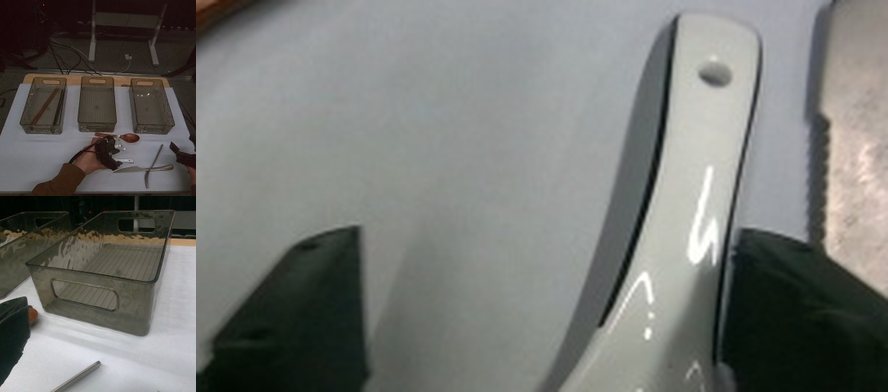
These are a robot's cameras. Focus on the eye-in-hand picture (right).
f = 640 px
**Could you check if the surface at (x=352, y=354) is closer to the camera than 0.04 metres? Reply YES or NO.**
NO.

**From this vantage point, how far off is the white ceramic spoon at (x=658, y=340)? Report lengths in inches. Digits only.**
4

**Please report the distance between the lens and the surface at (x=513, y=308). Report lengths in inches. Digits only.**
4

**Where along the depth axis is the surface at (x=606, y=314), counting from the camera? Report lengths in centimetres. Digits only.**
10

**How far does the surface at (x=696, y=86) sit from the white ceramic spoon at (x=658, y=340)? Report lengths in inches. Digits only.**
2

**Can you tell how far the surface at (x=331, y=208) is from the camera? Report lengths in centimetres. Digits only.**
11

